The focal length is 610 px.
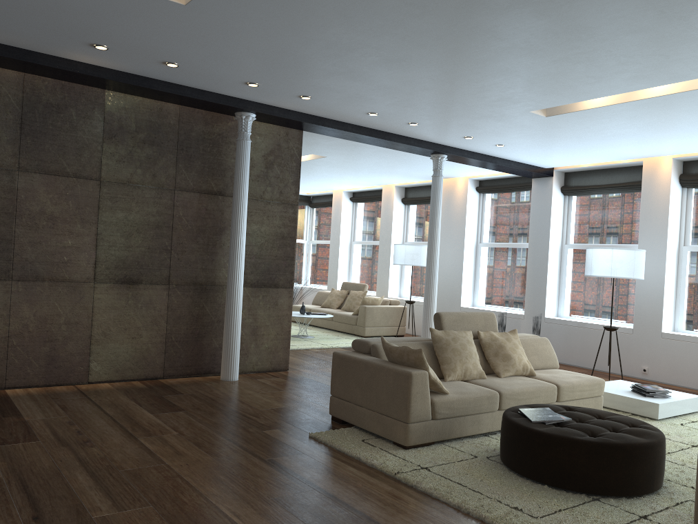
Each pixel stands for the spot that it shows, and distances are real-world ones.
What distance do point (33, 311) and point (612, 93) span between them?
5655 mm

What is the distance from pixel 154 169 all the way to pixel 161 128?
43 cm

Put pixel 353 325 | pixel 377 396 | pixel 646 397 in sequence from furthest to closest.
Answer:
pixel 353 325, pixel 646 397, pixel 377 396

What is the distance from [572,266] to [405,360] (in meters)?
5.96

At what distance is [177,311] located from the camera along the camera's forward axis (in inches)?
257

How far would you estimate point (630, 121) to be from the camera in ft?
20.9

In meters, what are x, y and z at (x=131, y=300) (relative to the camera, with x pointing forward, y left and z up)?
(6.23, 2.22, -0.40)

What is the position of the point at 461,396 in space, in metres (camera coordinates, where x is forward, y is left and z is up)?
(4.75, -0.87, -1.04)

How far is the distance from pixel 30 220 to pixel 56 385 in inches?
61.9

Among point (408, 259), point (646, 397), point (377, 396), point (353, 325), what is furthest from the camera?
point (353, 325)

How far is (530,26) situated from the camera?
4.09 metres

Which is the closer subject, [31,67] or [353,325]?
[31,67]

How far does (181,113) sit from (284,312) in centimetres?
254

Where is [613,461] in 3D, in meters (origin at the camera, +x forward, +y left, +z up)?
(3.70, -1.60, -1.21)

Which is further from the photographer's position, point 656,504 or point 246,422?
point 246,422

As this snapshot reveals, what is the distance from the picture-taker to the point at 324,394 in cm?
622

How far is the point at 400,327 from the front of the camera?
1143cm

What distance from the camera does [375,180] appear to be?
12.0 metres

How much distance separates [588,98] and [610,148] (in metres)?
2.38

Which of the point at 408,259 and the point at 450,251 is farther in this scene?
the point at 450,251

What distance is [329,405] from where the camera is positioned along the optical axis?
5752 millimetres

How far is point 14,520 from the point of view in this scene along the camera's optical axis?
2.97 metres

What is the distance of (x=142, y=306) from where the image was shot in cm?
630
